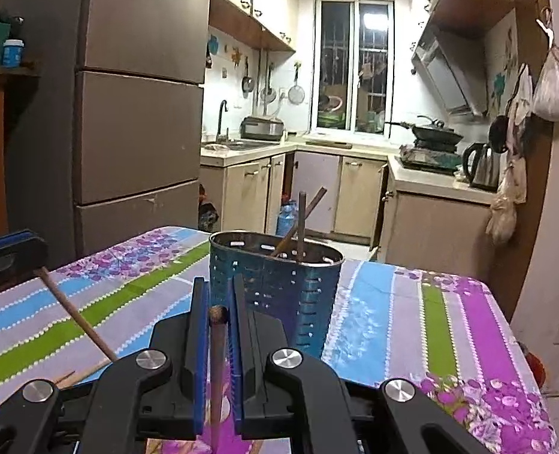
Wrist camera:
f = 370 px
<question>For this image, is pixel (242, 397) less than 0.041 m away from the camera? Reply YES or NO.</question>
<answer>NO</answer>
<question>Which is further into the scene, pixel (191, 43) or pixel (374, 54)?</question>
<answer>pixel (374, 54)</answer>
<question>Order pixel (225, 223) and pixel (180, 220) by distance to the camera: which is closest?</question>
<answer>pixel (180, 220)</answer>
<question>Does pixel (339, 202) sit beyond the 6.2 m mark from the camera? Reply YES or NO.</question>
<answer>NO</answer>
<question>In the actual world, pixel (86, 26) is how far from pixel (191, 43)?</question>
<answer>about 0.45 m</answer>
